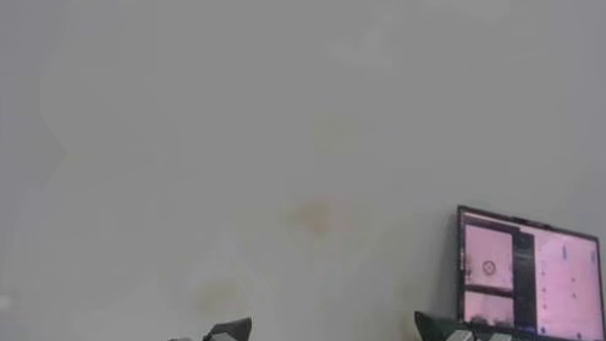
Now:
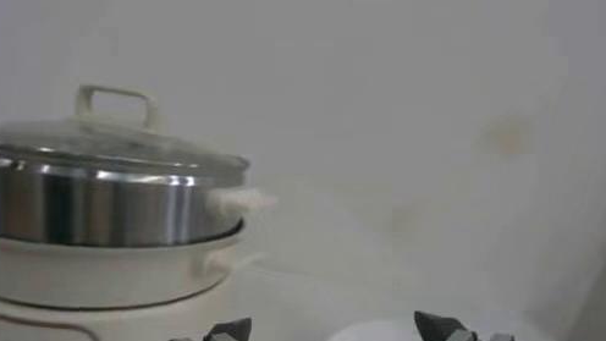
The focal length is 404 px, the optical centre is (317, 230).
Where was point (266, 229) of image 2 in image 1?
[54, 316]
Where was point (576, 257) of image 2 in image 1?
[379, 332]
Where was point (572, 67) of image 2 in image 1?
[365, 162]
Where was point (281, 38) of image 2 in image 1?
[81, 109]
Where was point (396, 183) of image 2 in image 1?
[206, 265]
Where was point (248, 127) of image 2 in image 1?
[37, 201]
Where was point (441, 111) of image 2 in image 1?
[250, 194]
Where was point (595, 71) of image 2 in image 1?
[384, 166]
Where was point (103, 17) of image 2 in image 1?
out of view
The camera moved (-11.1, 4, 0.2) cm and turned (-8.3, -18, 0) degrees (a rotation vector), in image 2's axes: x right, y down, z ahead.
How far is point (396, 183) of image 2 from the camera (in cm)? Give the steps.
In image 1: (206, 265)
Lens distortion: small
Without the rotation = (206, 265) rotated by (8.3, 18, 0) degrees = (336, 206)
Parallax in x = 336 - 396 = -60 px
Pixels from centre = 336 - 317 = 19 px
Depth = (focal length * move right - pixels from centre * move ahead) / parallax = (404 * (-11.1) - 19 * 0.2) / (-60) = (-4484.4 - 3.8) / (-60) = -4488.2 / (-60) = 74.8 cm
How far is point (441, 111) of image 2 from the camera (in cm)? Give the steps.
In image 1: (250, 194)
Lens distortion: small
Without the rotation = (250, 194) rotated by (8.3, 18, 0) degrees = (378, 133)
Parallax in x = 378 - 441 = -63 px
Pixels from centre = 378 - 317 = 61 px
Depth = (focal length * move right - pixels from centre * move ahead) / parallax = (404 * (-11.1) - 61 * 0.2) / (-63) = (-4484.4 - 12.2) / (-63) = -4496.6 / (-63) = 71.4 cm
